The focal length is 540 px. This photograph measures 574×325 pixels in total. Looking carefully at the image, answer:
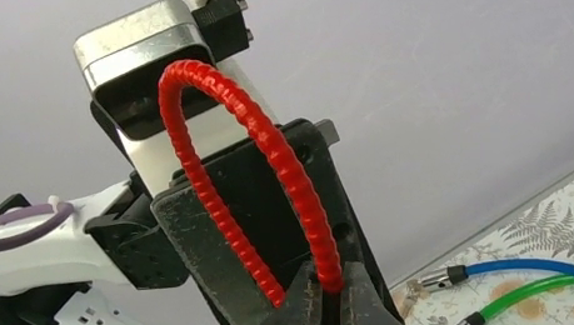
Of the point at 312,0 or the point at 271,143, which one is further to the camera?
the point at 312,0

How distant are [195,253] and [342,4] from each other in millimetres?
571

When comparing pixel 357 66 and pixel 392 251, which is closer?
pixel 357 66

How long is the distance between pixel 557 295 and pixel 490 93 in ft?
1.04

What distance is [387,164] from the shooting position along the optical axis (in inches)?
30.89

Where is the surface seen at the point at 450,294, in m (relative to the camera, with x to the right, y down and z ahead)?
(0.214, 0.172, 0.678)

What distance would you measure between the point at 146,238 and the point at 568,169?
736 millimetres

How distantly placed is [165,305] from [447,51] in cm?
54.5

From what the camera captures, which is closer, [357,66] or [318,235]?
[318,235]

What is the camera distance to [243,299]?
19.2 centimetres

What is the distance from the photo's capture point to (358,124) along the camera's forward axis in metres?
0.76

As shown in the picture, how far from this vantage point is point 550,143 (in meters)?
0.81

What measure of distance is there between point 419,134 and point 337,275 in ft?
2.24

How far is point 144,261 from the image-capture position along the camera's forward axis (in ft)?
1.11

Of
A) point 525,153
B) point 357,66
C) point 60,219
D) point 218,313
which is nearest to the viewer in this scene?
point 218,313

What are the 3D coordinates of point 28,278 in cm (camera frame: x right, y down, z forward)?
(-20.4, 9.2, 43.9)

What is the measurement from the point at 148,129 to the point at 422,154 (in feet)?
2.06

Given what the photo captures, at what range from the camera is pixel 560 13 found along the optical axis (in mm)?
747

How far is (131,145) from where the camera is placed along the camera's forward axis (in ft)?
0.71

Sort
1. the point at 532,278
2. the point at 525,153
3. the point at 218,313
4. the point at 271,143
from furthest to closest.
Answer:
the point at 525,153 → the point at 532,278 → the point at 218,313 → the point at 271,143

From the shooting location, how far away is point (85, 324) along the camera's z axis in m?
0.50

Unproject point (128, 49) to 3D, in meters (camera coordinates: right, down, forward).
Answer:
(-0.051, -0.037, 0.186)

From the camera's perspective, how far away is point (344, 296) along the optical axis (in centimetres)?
11.6
